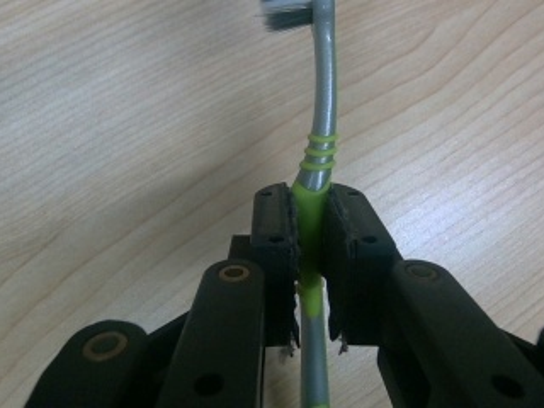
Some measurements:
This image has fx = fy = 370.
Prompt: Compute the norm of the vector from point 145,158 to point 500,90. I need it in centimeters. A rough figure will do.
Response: Estimated: 14 centimeters.

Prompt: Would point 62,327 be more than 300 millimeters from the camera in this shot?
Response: Nope.

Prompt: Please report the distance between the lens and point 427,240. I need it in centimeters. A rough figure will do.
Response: Close to 15 centimeters.

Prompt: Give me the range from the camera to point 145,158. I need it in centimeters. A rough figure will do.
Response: That's 13 centimeters.

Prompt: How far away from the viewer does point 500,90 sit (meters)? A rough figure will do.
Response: Looks like 0.15 meters.

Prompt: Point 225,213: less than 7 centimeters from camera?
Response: Nope.

